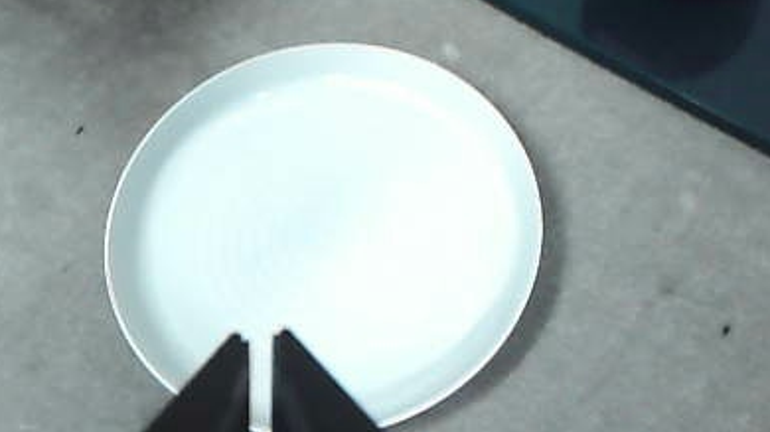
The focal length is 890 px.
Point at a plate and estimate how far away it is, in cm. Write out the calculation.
Position in the image: (334, 194)
Edge pixels: (104, 247), (542, 225)
Span in the image = √((542 - 104)² + (247 - 225)²) = 439 px
True span ≈ 18.6 cm
Depth = focal length × true span / span in the image = 890 × 18.6 / 439 = 37.7 cm
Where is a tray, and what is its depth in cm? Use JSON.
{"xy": [765, 56], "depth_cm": 39.1}
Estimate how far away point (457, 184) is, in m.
0.389
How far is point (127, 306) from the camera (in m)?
0.380
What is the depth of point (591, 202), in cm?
37.6
